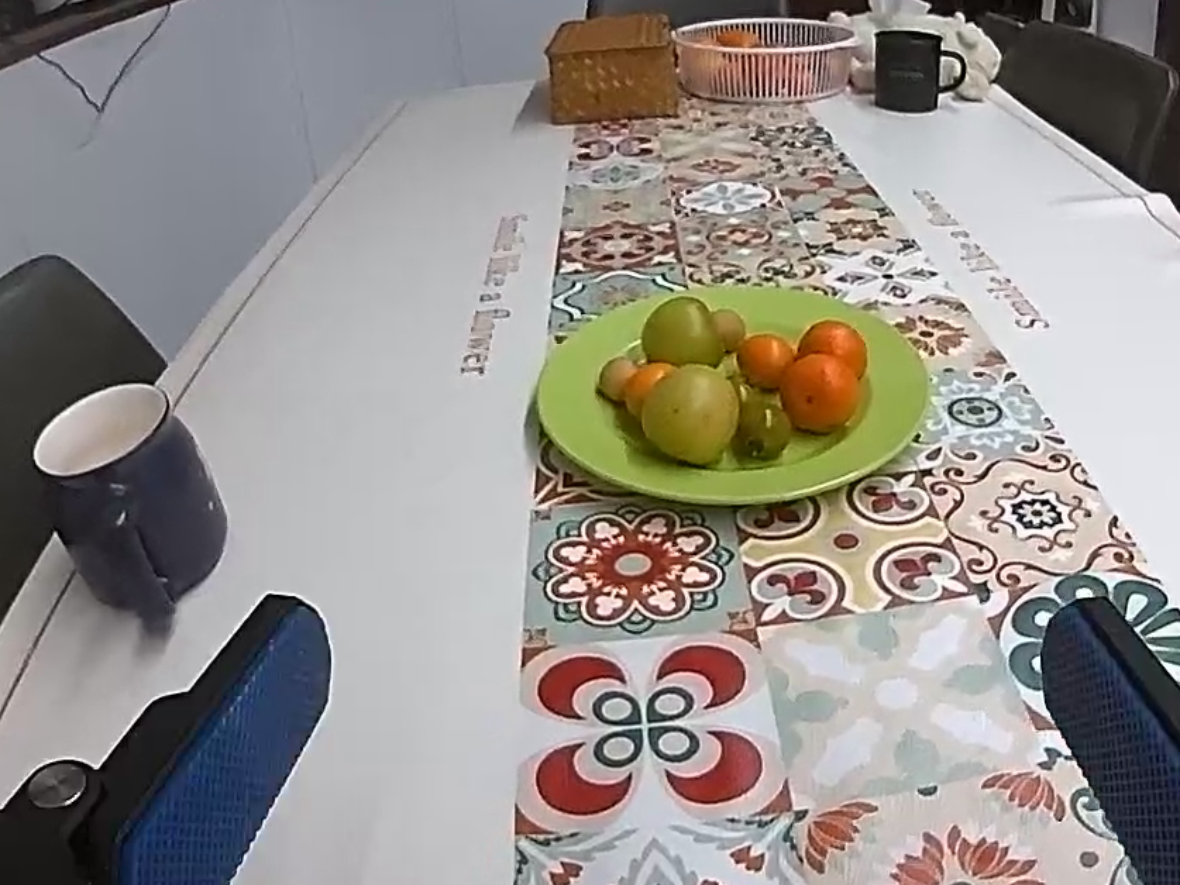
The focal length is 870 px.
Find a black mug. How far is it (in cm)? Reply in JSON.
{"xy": [134, 503], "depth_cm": 33.5}
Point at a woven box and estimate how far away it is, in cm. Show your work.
Location: (605, 64)
Endpoints: (549, 73), (674, 63)
Size in pixels = sqrt((674 - 549)^2 + (73 - 63)^2) = 125 px
True size: about 15.3 cm
Depth = focal length * true size / size in pixels = 870 * 15.3 / 125 = 106.5 cm
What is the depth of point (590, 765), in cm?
29.7
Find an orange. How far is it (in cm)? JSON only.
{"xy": [816, 388], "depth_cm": 44.8}
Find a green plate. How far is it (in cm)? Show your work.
Location: (581, 420)
Endpoints: (535, 395), (929, 395)
Size in pixels = 929 - 535 = 394 px
True size: about 21.8 cm
Depth = focal length * true size / size in pixels = 870 * 21.8 / 394 = 48.1 cm
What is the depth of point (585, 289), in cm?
63.9
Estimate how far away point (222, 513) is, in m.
0.40
